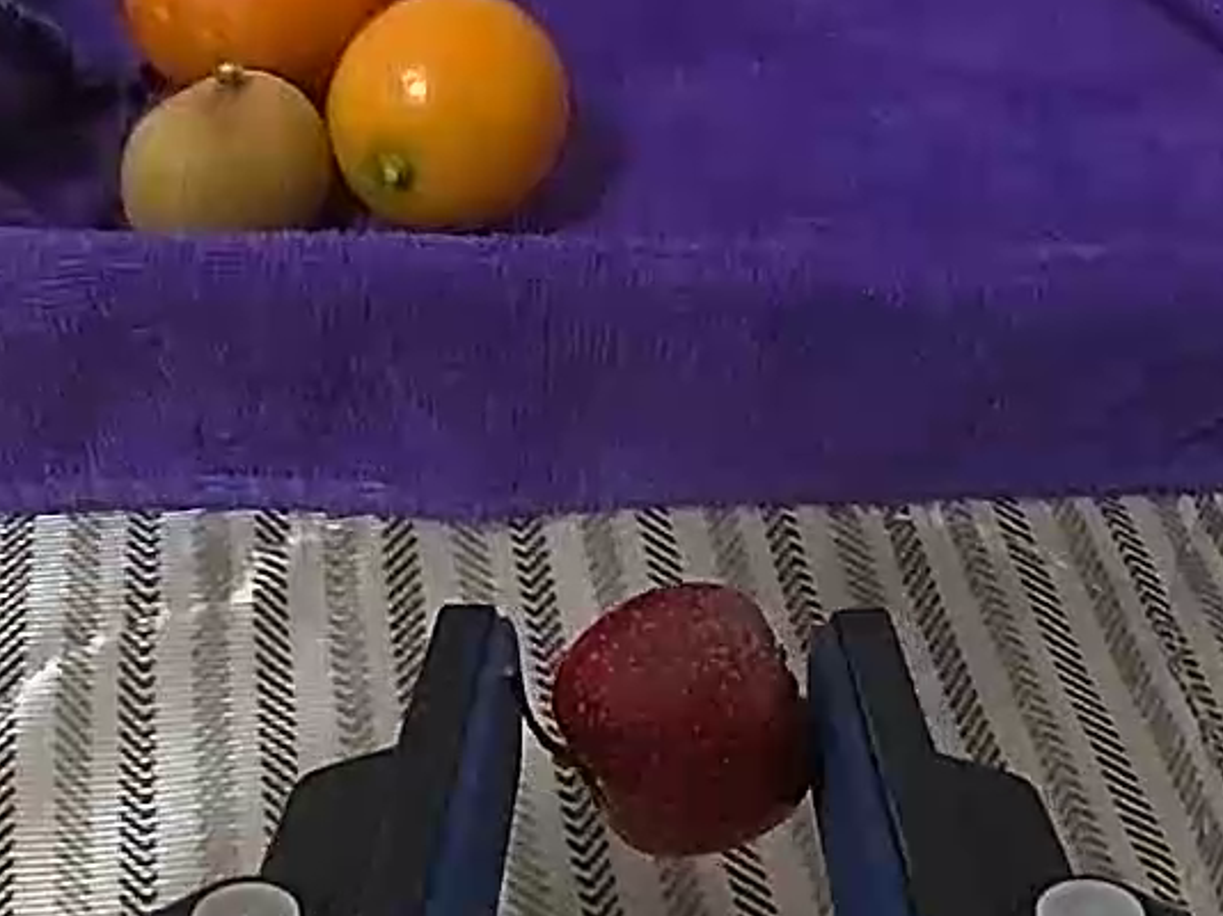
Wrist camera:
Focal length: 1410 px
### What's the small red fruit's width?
~0.8 inches

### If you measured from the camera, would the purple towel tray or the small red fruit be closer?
the small red fruit

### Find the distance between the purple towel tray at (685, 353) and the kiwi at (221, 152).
~2.6 inches

